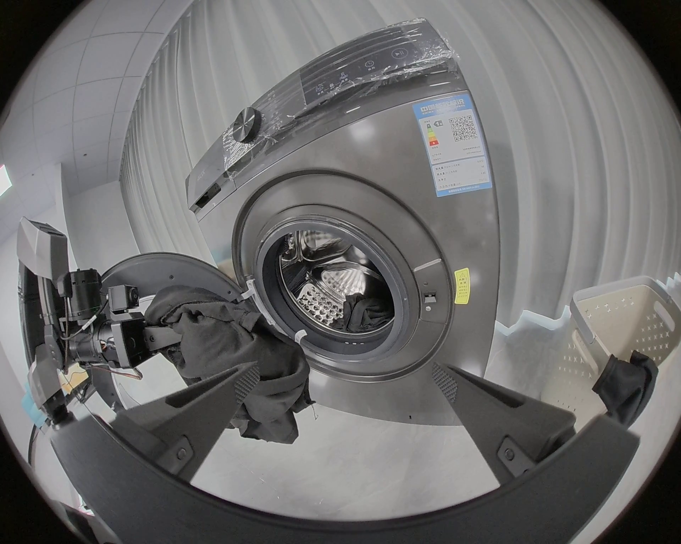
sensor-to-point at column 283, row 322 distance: 43 cm.
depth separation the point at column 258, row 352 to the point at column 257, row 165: 9 cm.
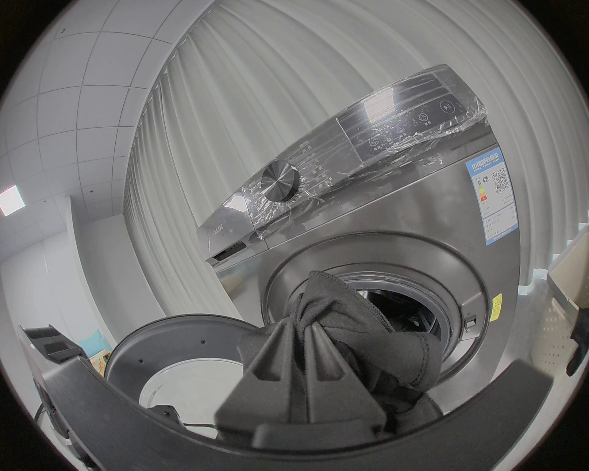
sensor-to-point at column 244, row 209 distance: 27 cm.
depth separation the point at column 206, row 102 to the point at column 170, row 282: 96 cm.
